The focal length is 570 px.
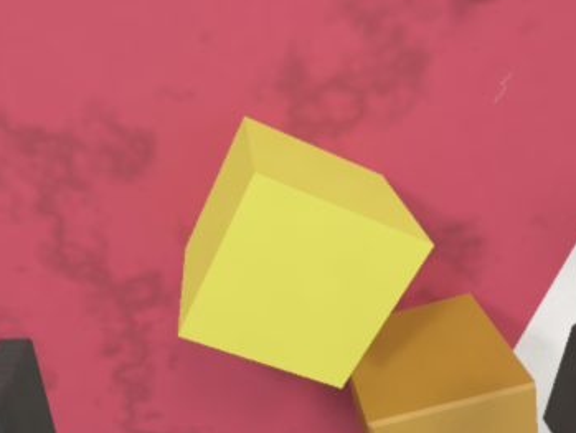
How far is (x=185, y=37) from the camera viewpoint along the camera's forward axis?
14.4cm

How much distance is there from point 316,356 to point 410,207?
0.191 ft

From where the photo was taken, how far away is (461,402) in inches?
5.82

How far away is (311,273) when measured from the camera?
127mm

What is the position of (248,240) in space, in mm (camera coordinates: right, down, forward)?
(-8, 5, 122)

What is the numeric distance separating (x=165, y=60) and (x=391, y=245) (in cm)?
7.3

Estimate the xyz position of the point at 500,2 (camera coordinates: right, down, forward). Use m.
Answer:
(0.054, -0.054, 0.150)

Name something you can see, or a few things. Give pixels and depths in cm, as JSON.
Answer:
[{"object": "block", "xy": [296, 256], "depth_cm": 12.5}]

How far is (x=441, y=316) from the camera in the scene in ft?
0.587

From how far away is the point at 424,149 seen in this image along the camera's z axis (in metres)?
0.165

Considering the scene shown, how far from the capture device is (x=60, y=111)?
0.148 m

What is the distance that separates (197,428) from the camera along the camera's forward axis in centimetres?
19.9

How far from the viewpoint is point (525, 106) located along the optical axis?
0.163 meters
